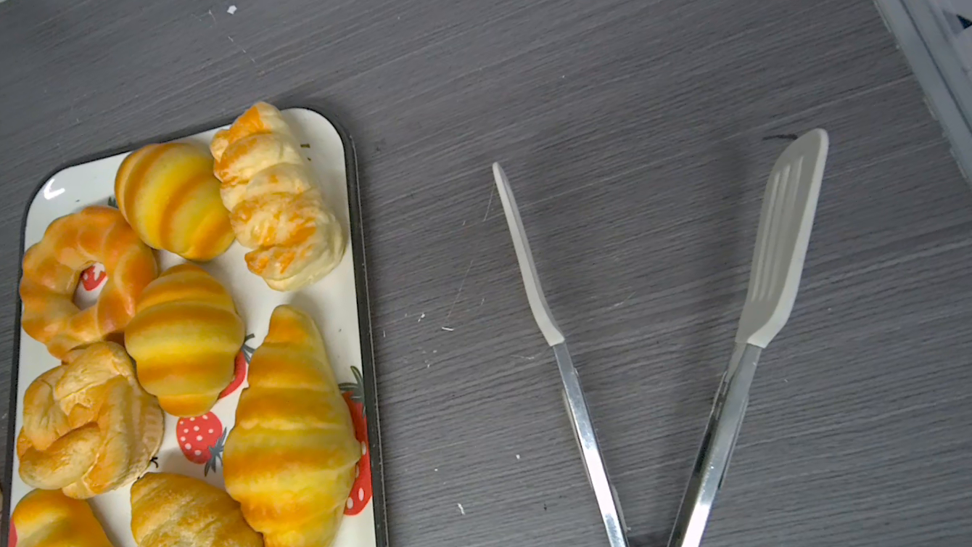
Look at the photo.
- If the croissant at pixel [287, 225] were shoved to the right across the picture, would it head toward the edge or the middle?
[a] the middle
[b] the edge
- a
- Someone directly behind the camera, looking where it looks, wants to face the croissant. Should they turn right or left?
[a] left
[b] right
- a
